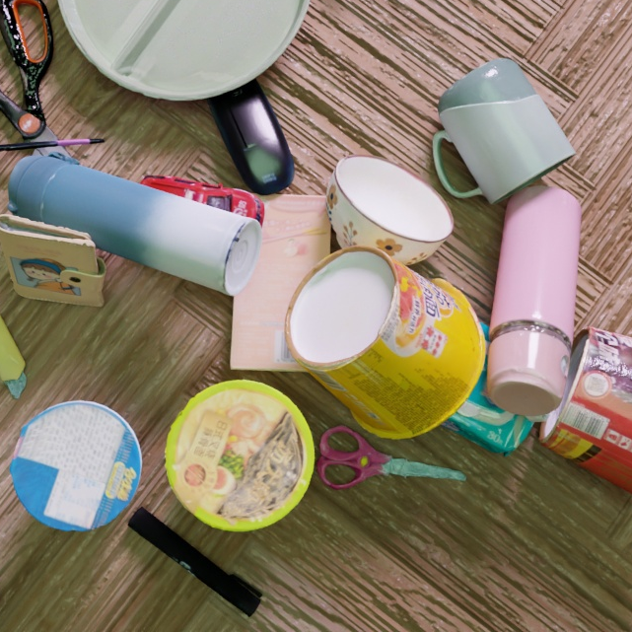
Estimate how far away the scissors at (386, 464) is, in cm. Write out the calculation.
Edges: (331, 427), (464, 480)
Real size across the view ~ 12.5 cm
Size in the image = sqrt((464 - 331)**2 + (480 - 427)**2) = 143 px
Focal length ~ 900 px
Distance from the camera = focal length * real size / size in the image = 900 * 12.5 / 143 = 78.7 cm
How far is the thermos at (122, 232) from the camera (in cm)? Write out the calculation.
Edges: (8, 179), (257, 263)
Real size across the view ~ 21.6 cm
Size in the image = sqrt((257 - 8)**2 + (263 - 179)**2) = 263 px
Distance from the camera = focal length * real size / size in the image = 900 * 21.6 / 263 = 73.9 cm
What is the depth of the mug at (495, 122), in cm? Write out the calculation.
Edges: (436, 173), (545, 103)
Real size across the view ~ 11.5 cm
Size in the image = sqrt((545 - 436)**2 + (173 - 103)**2) = 130 px
Distance from the camera = focal length * real size / size in the image = 900 * 11.5 / 130 = 79.6 cm
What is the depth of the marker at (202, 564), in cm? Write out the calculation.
Edges: (133, 515), (257, 606)
Real size across the view ~ 13.2 cm
Size in the image = sqrt((257 - 133)**2 + (606 - 515)**2) = 154 px
Distance from the camera = focal length * real size / size in the image = 900 * 13.2 / 154 = 77.1 cm
